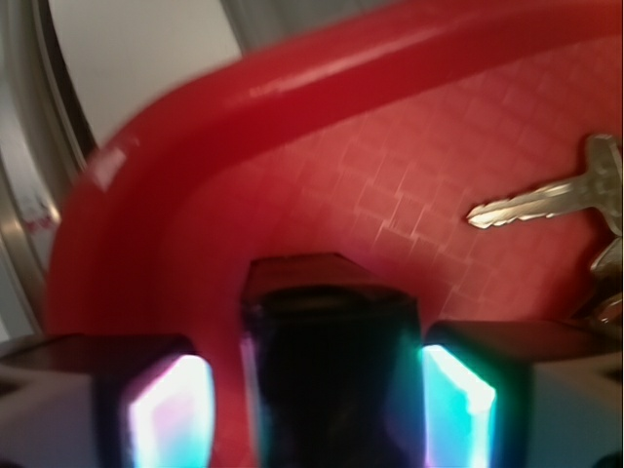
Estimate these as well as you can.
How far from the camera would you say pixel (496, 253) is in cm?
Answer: 8.6 centimetres.
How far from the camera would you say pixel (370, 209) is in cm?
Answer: 8.4 centimetres.
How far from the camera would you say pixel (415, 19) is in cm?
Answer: 6.5 centimetres.
